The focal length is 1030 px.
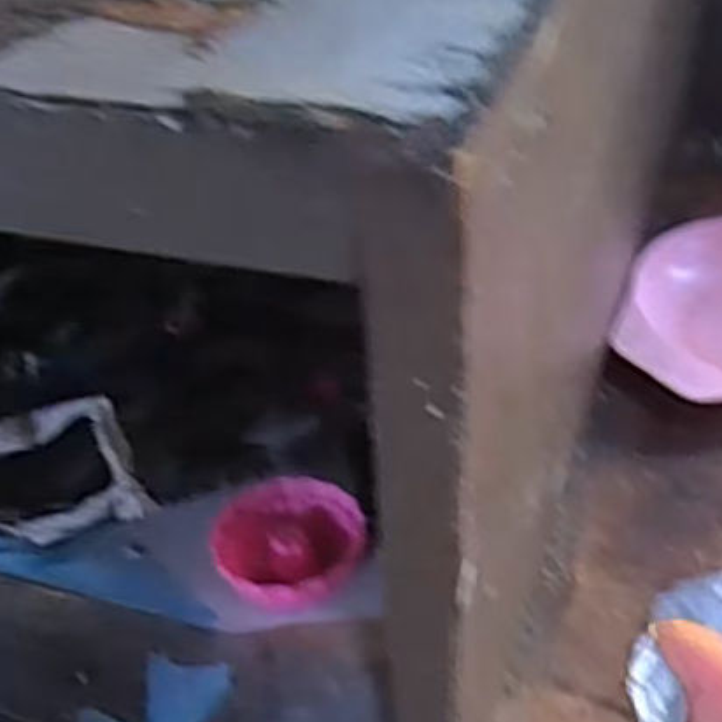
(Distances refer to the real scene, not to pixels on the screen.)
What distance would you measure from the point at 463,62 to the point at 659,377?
28.0cm

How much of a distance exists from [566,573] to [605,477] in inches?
2.36

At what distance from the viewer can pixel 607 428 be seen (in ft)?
1.577

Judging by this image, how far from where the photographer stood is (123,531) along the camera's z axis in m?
0.455

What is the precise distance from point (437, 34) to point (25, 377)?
0.338 m

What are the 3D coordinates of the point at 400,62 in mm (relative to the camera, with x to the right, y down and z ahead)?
(9, -63, 229)

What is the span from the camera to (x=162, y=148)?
0.217m

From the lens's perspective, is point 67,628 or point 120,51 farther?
point 67,628

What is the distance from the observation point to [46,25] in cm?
25.9

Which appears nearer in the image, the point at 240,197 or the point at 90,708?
the point at 240,197

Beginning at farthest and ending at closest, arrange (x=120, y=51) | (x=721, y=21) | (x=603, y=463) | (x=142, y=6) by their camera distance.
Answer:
(x=721, y=21), (x=603, y=463), (x=142, y=6), (x=120, y=51)

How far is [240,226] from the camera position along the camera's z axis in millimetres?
221

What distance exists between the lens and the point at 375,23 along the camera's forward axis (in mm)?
248

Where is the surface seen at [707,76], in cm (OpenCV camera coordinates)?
(22.1, -18.0, 68.2)

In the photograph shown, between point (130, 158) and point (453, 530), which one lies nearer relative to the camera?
point (130, 158)

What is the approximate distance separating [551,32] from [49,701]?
0.963 ft

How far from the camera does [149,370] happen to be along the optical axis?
1.718 feet

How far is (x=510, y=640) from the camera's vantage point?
38.9cm

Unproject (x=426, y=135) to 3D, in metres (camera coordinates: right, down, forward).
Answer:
(0.013, -0.042, 0.201)

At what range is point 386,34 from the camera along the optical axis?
241 millimetres

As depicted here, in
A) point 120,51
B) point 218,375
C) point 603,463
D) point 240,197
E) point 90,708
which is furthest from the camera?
point 218,375

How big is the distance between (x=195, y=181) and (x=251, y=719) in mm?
228
